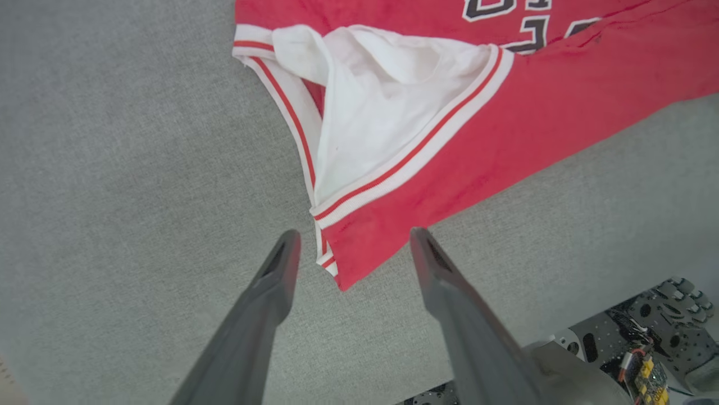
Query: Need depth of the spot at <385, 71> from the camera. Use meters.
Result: Approximately 0.188 m.
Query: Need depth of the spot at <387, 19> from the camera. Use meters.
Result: Approximately 0.190 m.
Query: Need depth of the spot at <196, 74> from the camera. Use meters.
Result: Approximately 0.193 m.
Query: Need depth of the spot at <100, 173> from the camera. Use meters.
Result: Approximately 0.199 m.
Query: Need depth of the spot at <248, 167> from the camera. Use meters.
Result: Approximately 0.202 m.
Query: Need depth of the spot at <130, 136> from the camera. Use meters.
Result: Approximately 0.198 m.
